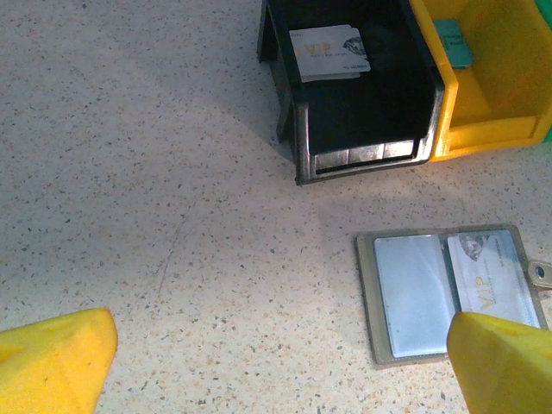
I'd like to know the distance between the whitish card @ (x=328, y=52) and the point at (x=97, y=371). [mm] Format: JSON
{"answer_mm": 331}
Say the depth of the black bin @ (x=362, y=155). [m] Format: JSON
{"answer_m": 0.274}
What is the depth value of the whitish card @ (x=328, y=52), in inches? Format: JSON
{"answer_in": 13.1}
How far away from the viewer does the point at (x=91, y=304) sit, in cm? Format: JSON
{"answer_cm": 25.2}
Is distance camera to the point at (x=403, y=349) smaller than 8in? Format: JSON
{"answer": false}
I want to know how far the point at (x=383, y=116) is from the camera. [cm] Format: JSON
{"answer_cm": 32.8}
